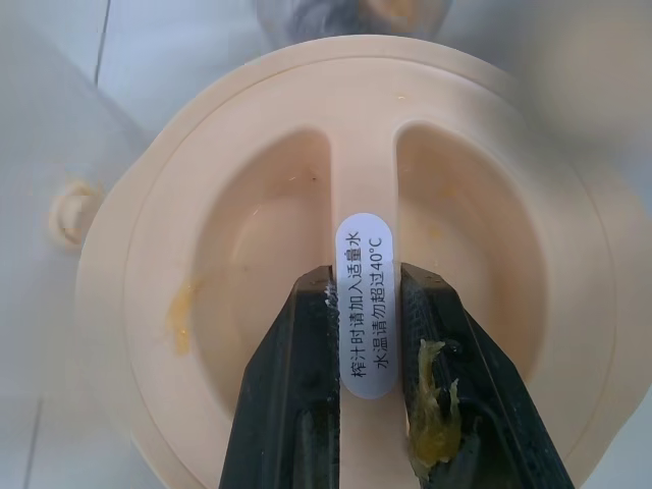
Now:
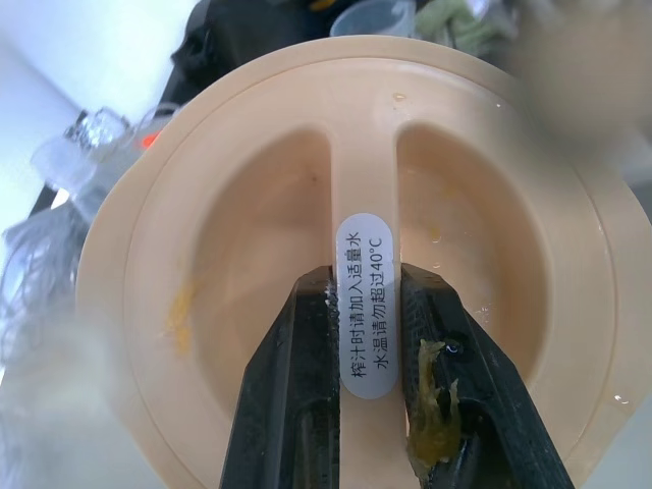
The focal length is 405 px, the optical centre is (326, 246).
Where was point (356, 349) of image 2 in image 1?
moved
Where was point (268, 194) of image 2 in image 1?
moved
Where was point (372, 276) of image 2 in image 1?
moved
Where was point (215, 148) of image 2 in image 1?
moved
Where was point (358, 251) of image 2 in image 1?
moved
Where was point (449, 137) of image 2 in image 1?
moved
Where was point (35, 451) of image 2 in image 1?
out of view
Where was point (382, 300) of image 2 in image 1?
moved
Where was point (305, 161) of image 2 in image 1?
moved
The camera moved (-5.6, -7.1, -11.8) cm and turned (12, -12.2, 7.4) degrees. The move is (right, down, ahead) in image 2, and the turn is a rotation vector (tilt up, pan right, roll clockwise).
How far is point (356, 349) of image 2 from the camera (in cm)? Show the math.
In image 1: it moved, so can't triangulate
Depth by eye ~ 8.5 cm
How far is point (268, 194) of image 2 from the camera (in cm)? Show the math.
In image 1: it moved, so can't triangulate
Depth by eye ~ 11.6 cm
